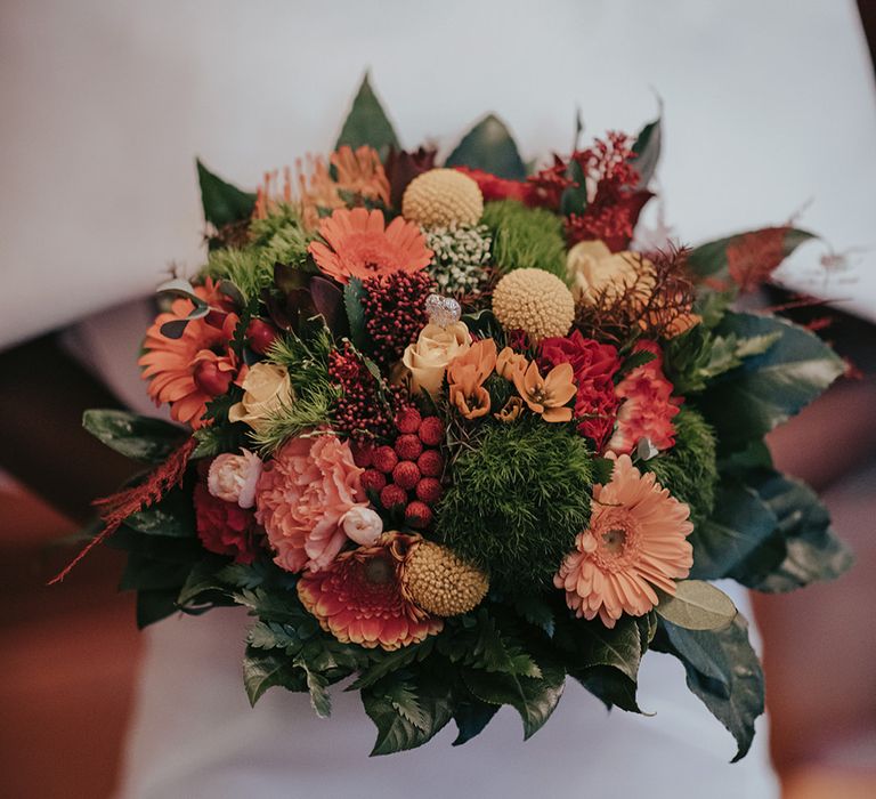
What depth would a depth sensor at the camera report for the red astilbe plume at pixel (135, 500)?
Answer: From where the picture was taken, the red astilbe plume at pixel (135, 500) is about 57.8 cm away.
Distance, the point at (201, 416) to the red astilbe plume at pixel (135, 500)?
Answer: The direct distance between the point at (201, 416) and the red astilbe plume at pixel (135, 500) works out to 5.1 cm.
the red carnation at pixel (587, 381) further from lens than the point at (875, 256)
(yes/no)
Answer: No
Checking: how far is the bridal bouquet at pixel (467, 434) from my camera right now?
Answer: The z-distance from the camera to the bridal bouquet at pixel (467, 434) is 55.3 cm.
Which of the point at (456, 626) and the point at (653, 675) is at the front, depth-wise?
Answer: In the comparison between the point at (456, 626) and the point at (653, 675), the closer to the camera is the point at (456, 626).
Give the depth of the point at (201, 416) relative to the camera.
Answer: As far as I can tell, the point at (201, 416) is 58.0 cm from the camera.
